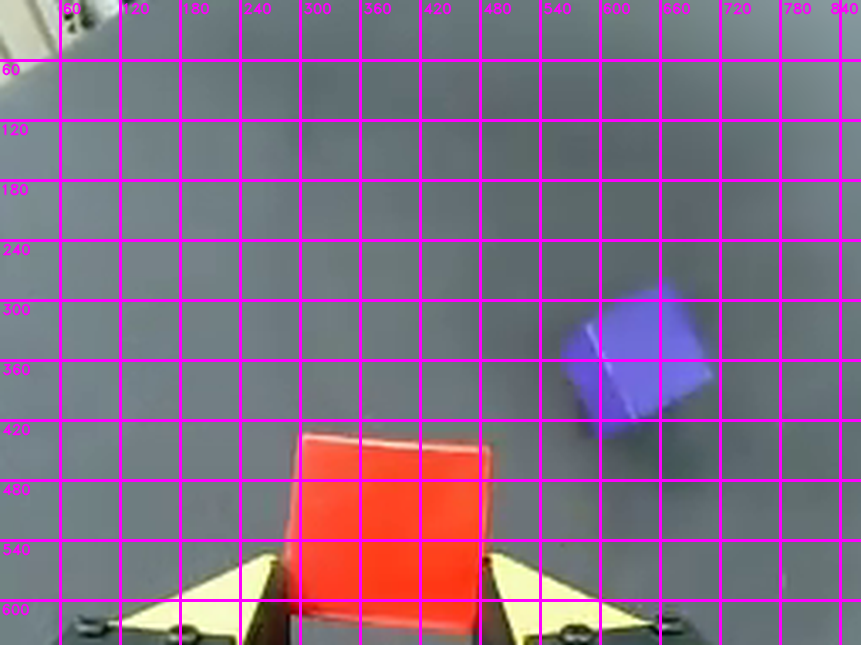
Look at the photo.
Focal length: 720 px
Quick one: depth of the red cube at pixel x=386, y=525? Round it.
11 cm
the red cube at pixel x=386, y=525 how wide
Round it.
3 cm
